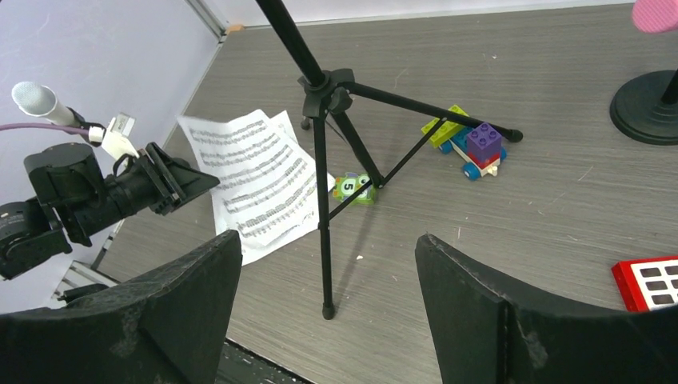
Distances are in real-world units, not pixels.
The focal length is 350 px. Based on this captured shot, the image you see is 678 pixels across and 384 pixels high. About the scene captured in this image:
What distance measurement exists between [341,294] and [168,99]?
724mm

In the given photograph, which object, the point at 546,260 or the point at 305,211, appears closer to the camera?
the point at 546,260

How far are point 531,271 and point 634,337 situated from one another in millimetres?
461

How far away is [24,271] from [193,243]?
291 millimetres

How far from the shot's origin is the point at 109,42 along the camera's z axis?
0.768 meters

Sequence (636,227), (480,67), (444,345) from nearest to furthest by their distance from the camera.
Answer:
(444,345) < (636,227) < (480,67)

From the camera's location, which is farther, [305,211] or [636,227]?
[305,211]

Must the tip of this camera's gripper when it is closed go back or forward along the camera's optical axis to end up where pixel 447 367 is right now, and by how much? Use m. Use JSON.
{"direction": "back", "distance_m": 0.041}

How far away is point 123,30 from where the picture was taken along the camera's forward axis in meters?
0.787

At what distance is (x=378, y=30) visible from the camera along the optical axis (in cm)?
73.5

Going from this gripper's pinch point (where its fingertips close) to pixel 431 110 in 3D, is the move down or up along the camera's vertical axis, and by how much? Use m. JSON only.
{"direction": "up", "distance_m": 0.125}

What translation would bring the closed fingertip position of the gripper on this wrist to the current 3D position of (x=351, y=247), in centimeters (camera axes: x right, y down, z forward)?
(2.9, 6.4, 40.5)

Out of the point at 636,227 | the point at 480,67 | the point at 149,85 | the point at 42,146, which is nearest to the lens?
the point at 636,227

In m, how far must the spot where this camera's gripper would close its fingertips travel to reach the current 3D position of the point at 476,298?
0.075

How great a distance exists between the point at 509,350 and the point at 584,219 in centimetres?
47.3

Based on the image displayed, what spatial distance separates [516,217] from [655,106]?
8.93 inches

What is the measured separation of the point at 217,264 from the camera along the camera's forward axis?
118 millimetres

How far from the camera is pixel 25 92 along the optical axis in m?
0.496

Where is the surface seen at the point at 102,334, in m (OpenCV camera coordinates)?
(-0.040, 0.024, 0.059)

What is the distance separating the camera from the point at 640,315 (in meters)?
0.043

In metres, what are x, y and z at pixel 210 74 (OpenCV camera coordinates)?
(-0.327, -0.319, 0.904)

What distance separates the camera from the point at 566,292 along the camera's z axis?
42.1 cm

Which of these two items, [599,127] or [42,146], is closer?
[599,127]

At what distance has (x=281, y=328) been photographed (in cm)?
54.2

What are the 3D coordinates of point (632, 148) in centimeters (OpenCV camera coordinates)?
(39.9, -6.4, 45.8)

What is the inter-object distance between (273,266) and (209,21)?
0.758 metres

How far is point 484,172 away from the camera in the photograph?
0.507 meters
